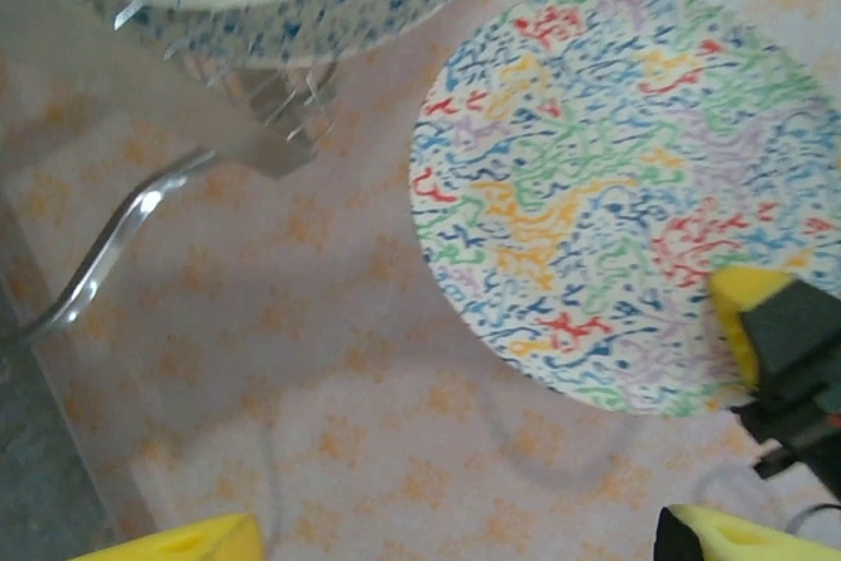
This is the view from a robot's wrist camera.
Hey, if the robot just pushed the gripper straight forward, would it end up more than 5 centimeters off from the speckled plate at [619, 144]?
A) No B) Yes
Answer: B)
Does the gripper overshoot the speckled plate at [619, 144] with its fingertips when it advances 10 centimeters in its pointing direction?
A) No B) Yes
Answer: A)
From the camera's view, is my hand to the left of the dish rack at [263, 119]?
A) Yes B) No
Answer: B)
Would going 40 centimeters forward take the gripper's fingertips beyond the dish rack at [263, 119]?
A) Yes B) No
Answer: A)
